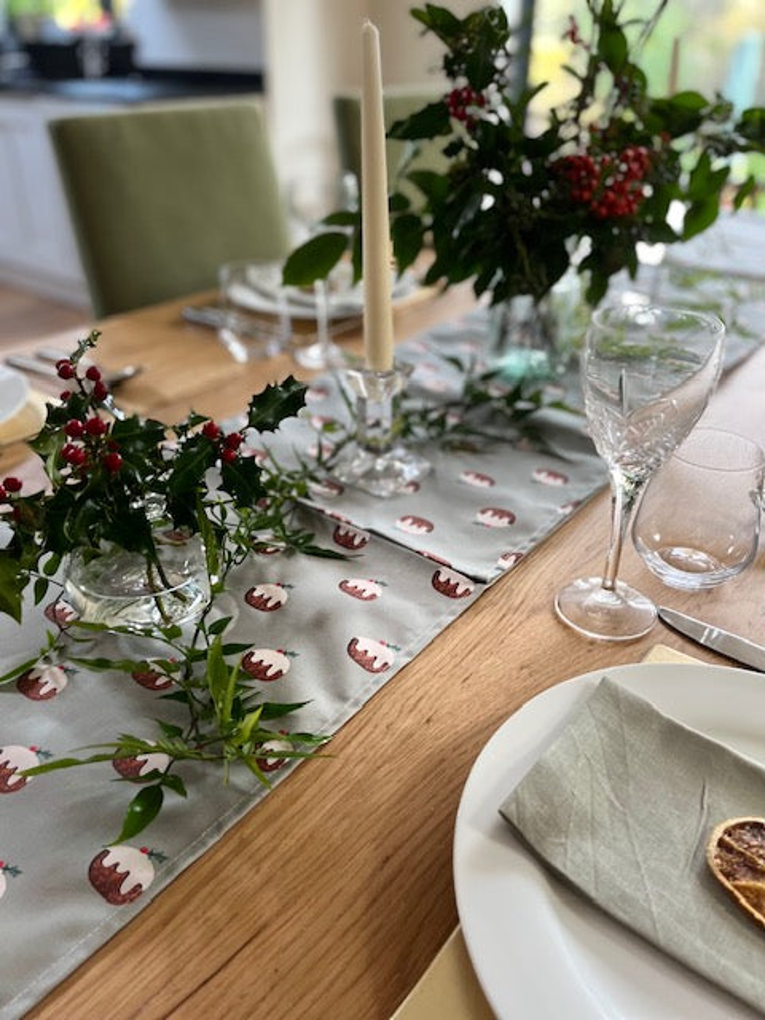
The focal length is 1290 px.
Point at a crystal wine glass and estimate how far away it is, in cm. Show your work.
Position in the image: (638, 435)
Edge pixels: (596, 636), (663, 308)
Span in the image = sqrt((663 - 596)**2 + (636 - 308)**2) = 335 px
True span ~ 21.5 cm
Depth = focal length * true span / span in the image = 1290 * 21.5 / 335 = 82.8 cm
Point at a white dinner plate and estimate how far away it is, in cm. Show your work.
Position in the image: (308, 298)
Edge pixels: (233, 298), (413, 289)
Span in the image = sqrt((413 - 233)**2 + (298 - 289)**2) = 180 px
True span ~ 19.2 cm
Depth = focal length * true span / span in the image = 1290 * 19.2 / 180 = 137.6 cm
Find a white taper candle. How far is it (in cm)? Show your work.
Position in the image: (375, 209)
Edge pixels: (368, 21), (378, 368)
Span in the image = sqrt((378 - 368)**2 + (368 - 21)**2) = 347 px
True span ~ 24.1 cm
Depth = focal length * true span / span in the image = 1290 * 24.1 / 347 = 89.6 cm
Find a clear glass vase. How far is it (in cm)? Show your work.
Position in the image: (141, 585)
Edge pixels: (64, 595), (207, 577)
Span in the image = sqrt((207 - 64)**2 + (595 - 577)**2) = 144 px
True span ~ 9.2 cm
Depth = focal length * true span / span in the image = 1290 * 9.2 / 144 = 82.4 cm
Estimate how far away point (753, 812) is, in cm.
67.2
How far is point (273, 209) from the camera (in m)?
1.716
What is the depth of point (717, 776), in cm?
68.5
